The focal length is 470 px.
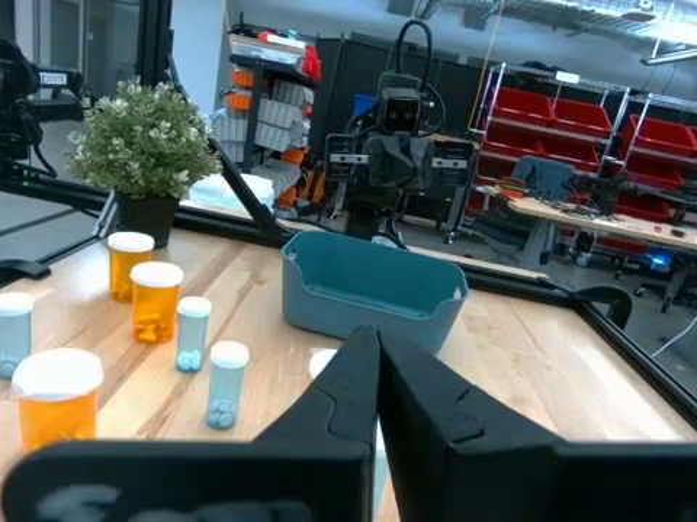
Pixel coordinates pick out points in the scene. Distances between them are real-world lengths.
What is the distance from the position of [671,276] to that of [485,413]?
16.325ft

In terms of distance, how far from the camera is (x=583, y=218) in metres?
2.480

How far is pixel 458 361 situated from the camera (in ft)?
1.702

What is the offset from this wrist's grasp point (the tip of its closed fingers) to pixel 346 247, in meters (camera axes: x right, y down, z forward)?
(-0.009, -0.036, 0.491)

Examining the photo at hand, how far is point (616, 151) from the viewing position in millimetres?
4421

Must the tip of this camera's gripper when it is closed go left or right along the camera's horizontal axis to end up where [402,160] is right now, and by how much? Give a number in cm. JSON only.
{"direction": "right", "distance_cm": 5.5}

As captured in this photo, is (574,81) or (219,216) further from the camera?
(574,81)

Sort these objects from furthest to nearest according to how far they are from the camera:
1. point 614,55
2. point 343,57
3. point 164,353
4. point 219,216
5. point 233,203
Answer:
point 614,55 > point 343,57 > point 233,203 > point 219,216 > point 164,353

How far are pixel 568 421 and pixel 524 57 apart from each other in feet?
16.850

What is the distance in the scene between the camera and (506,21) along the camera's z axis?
4804 mm

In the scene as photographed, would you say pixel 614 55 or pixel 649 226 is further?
pixel 614 55

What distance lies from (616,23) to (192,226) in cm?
533.0

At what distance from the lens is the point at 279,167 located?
3133mm

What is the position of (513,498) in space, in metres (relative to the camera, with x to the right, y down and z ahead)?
(0.015, 0.022, 0.043)

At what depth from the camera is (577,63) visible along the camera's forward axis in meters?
4.775

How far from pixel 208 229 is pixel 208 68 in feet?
14.202

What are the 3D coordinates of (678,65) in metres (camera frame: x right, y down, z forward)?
(3.211, -1.902, 4.679)

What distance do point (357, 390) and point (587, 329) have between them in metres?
0.719

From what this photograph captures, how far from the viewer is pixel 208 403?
339mm

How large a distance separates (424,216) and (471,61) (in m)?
1.616

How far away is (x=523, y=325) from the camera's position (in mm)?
665

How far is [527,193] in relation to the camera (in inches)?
114.42

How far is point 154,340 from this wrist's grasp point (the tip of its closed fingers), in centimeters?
37.2

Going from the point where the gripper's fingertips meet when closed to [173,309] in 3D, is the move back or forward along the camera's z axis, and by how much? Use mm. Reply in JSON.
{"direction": "forward", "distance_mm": 322}

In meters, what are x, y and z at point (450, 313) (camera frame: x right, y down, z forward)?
(0.103, 0.054, 0.478)

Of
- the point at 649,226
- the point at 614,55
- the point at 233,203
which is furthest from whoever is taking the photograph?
the point at 614,55

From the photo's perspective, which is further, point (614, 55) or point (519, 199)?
point (614, 55)
